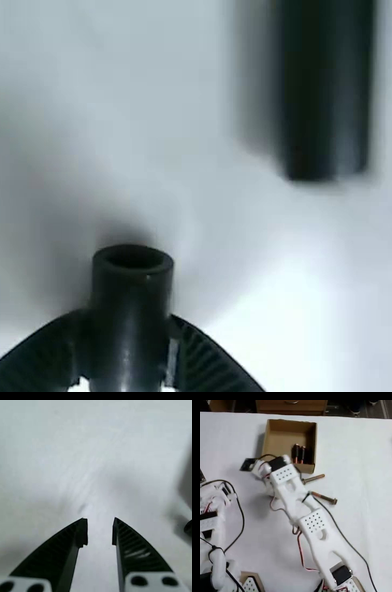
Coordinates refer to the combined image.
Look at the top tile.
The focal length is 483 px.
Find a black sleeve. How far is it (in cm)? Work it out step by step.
Pixel: (130, 291)
Opposite edges: (92, 324), (168, 329)
Apparent size = sqrt((168 - 92)^2 + (329 - 324)^2) = 76 px
Physical size ≈ 2.0 cm
Depth = focal length * physical size / apparent size = 483 * 2.0 / 76 = 12.7 cm
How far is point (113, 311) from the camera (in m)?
0.122
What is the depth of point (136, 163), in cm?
13.8
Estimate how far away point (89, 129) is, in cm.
13.4
